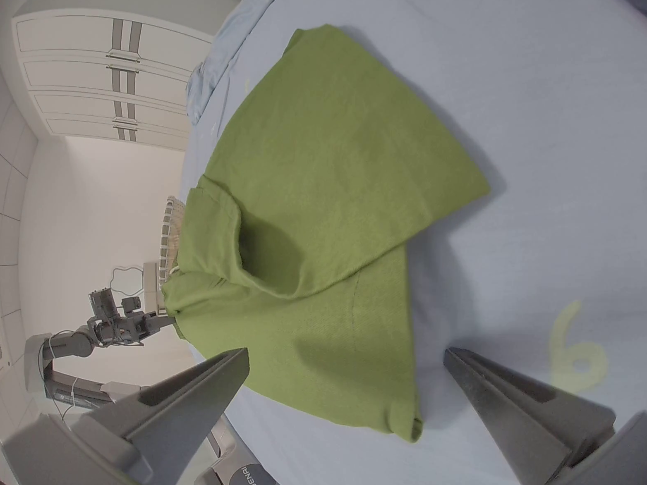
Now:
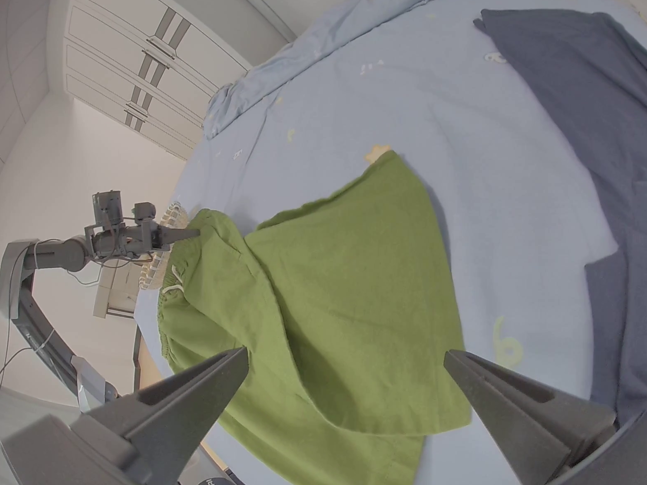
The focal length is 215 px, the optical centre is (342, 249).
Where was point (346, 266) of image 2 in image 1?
[296, 231]
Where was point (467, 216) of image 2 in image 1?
[477, 103]
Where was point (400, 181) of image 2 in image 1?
[355, 81]
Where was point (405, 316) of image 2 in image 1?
[386, 306]
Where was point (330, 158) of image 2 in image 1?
hidden
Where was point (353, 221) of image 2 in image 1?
[299, 163]
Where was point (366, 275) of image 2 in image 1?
[322, 242]
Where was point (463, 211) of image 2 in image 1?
[467, 95]
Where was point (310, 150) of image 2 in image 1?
hidden
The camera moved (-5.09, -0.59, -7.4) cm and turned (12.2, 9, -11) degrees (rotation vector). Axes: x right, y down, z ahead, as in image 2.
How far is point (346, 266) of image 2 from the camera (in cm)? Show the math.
In image 1: (296, 231)
Lens distortion: small
Without the rotation = (296, 231) rotated by (-12.2, -9, 11) degrees = (259, 265)
Shift in x = 259 - 346 = -87 px
Pixels from centre = 259 - 342 = -83 px
Depth = (focal length * move right - pixels from centre * move ahead) / shift = (215 * (-5.09) - (-83) * (-7.4)) / (-87) = (-1094.35 - 614.2) / (-87) = -1708.55 / (-87) = 19.6 cm
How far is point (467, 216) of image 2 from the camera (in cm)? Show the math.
In image 1: (477, 103)
Lens distortion: too large to triangulate
Estimated depth ~ 16.2 cm
